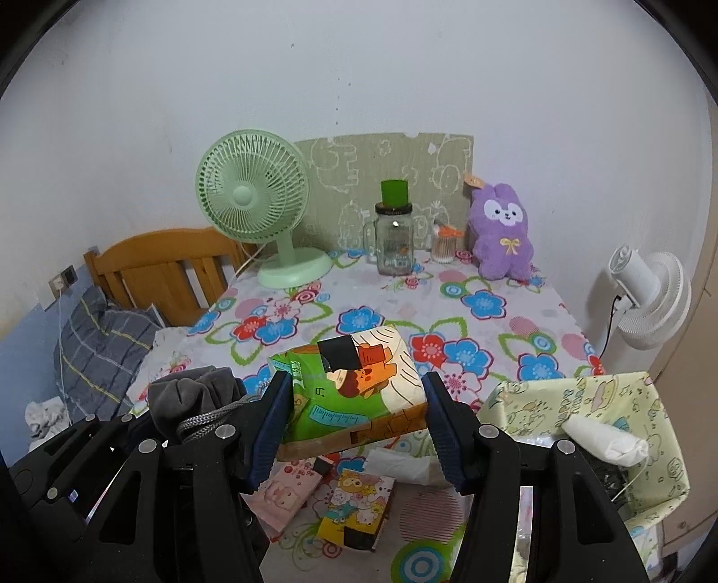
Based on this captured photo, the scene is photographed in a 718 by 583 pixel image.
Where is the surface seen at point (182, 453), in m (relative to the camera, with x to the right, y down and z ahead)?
(-0.055, 0.046, 0.065)

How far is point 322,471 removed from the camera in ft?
0.769

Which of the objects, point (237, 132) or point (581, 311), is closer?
point (237, 132)

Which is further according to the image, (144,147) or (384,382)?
(144,147)

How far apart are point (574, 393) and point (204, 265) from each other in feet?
2.851

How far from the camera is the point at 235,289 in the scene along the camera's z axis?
0.568 m

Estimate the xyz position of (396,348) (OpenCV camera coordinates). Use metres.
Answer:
(0.018, 0.019, 0.127)

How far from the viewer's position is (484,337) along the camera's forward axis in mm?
376

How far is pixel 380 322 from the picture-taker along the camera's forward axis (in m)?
0.430

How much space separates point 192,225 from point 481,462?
85.8 centimetres

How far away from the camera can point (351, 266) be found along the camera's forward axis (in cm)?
59.7

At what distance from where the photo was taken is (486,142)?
48.2 centimetres

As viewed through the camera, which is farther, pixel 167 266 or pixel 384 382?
pixel 167 266

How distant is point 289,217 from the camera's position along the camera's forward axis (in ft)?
1.476

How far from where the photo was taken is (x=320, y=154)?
555 mm

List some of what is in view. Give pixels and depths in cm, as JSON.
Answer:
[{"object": "tissue pack", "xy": [359, 390], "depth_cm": 11.2}, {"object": "small packets", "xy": [355, 511], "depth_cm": 18.4}, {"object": "fabric bin", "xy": [584, 404], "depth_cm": 18.2}]

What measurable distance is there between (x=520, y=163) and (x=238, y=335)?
2.259 feet

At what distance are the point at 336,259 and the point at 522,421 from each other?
1.702ft
